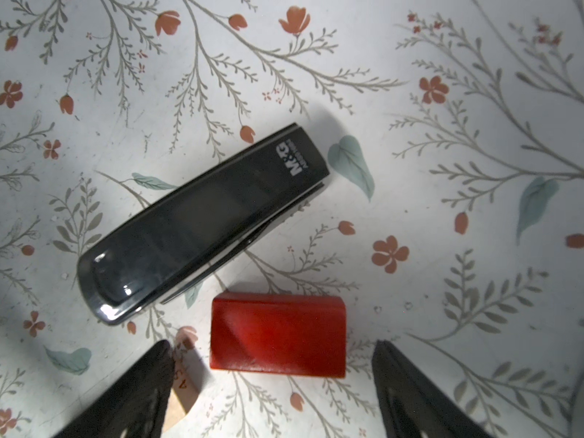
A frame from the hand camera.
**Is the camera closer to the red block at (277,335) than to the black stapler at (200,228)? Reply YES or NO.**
NO.

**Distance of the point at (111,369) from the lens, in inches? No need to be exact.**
Around 5 in.

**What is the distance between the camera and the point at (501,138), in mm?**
Around 127 mm.

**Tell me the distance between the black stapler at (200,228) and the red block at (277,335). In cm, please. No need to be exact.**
Around 6 cm.

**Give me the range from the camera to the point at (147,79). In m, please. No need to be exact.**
Around 0.13 m.

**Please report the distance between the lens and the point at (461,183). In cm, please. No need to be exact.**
Around 13 cm.

